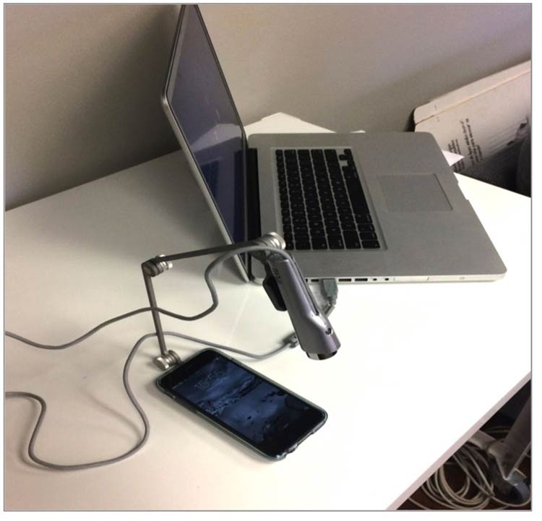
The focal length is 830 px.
**need distance the spot at pixel column 64, row 50 to the laptop seen at column 324, row 187
Measure in mm. Roughly is fine.**
About 304 millimetres

**What distance is the laptop seen at column 324, row 187 from the camera at in mm? Roughly is fine.**
About 903 millimetres

**Which sits in front relative to the camera, the black smartphone seen at column 243, row 402 or the laptop keyboard?**
The black smartphone

**Estimate how far the laptop keyboard seen at column 323, row 201 lies from the black smartphone seen at column 243, row 402 in the physical scene. Measure in mm. Roughly is fine.**
About 281 millimetres

